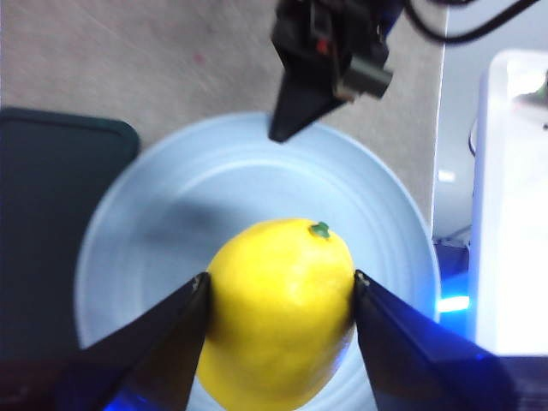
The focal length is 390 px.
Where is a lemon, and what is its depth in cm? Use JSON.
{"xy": [278, 336], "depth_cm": 11.0}
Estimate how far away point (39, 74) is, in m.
0.42
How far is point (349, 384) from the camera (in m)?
0.05
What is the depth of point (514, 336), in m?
0.33
